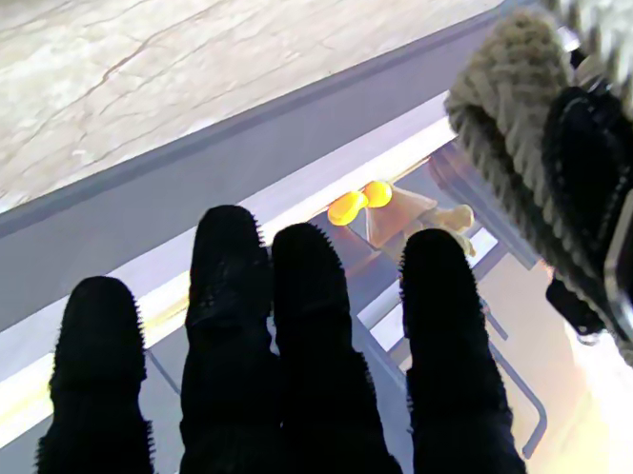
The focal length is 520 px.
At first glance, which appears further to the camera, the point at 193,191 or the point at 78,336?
the point at 193,191

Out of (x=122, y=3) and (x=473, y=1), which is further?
(x=473, y=1)

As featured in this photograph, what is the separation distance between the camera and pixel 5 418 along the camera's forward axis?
0.355 m

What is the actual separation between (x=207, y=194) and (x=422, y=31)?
16.36 inches

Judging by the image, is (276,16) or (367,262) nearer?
(276,16)

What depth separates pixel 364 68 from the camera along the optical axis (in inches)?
26.65

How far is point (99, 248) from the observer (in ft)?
1.425

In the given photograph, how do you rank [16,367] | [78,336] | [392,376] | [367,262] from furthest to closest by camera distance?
[367,262] → [392,376] → [16,367] → [78,336]

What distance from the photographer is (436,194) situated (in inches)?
24.45

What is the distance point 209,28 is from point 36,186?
0.184m

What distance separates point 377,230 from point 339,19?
213mm

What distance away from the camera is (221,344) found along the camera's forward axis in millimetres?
95

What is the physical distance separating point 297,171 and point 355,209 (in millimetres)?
73

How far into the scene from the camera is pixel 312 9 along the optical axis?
43.3 centimetres

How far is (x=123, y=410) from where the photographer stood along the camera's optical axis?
3.87 inches

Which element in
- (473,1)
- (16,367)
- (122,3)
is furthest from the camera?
(473,1)

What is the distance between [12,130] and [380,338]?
34.0 centimetres

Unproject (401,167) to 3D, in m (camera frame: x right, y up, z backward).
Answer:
(0.103, 0.083, -0.619)

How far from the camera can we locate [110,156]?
17.57 inches

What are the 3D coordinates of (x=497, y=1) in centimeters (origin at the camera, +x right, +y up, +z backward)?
(29.6, 38.4, -84.4)

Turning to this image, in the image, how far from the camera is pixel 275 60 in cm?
48.0

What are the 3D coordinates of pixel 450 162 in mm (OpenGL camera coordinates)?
(172, 95, -661)
